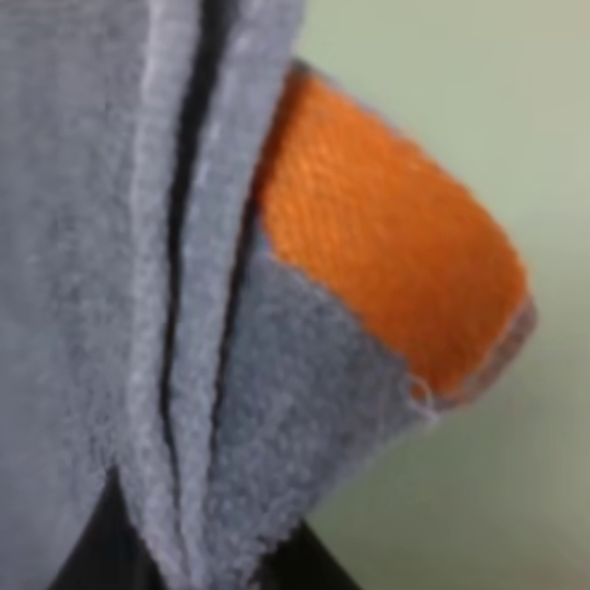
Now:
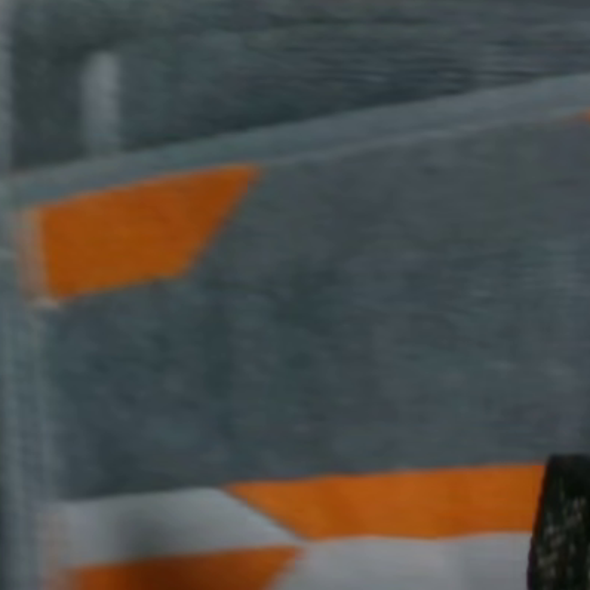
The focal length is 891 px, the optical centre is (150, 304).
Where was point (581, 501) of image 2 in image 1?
on the gripper
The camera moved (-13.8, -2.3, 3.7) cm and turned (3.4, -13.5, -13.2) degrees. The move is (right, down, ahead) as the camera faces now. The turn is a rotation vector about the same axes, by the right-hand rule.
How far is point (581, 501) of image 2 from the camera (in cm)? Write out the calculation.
In image 1: it moves with the camera, so can't triangulate
Estimated depth ≈ 10.6 cm
